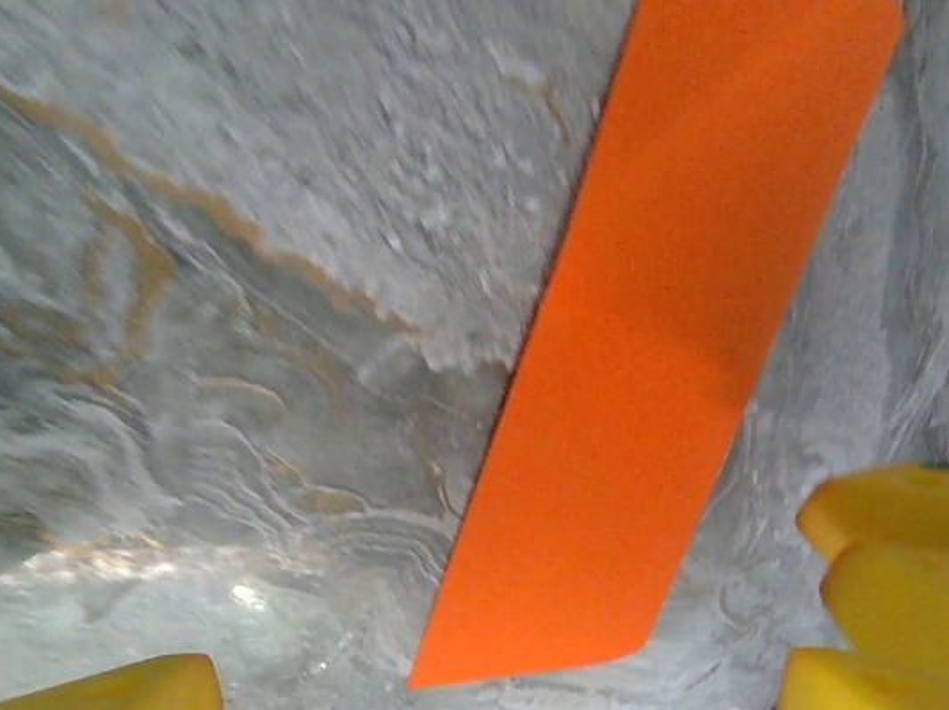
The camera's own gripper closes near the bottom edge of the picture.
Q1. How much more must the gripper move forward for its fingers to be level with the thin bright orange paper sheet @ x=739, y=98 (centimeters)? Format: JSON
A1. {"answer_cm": 11.0}

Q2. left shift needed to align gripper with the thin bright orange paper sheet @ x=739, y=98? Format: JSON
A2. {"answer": false}

